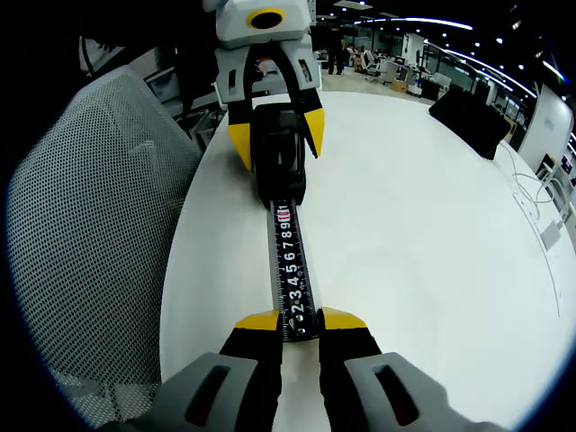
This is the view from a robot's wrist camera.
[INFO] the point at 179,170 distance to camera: 22.7 cm
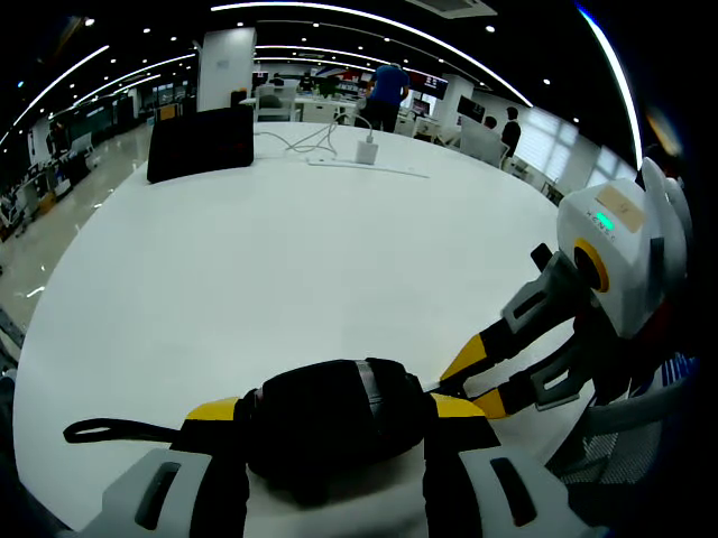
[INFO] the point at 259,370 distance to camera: 15.3 cm
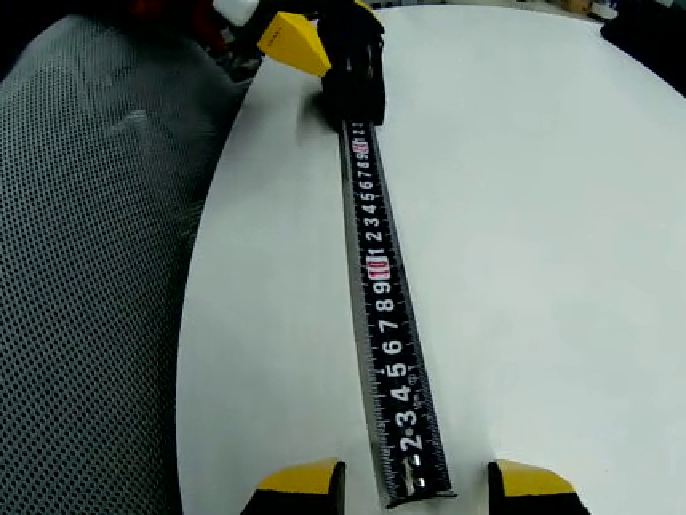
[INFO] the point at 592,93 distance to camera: 25.8 cm
